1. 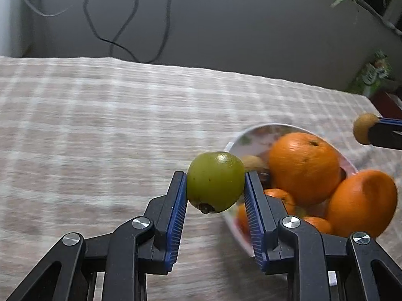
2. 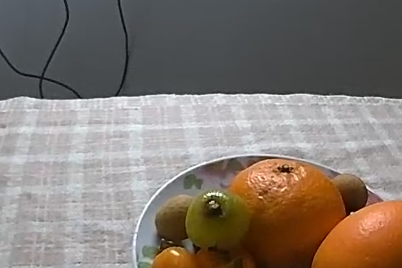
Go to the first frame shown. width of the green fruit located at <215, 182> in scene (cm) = 2.9
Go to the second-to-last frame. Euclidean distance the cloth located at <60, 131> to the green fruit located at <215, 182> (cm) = 18.1
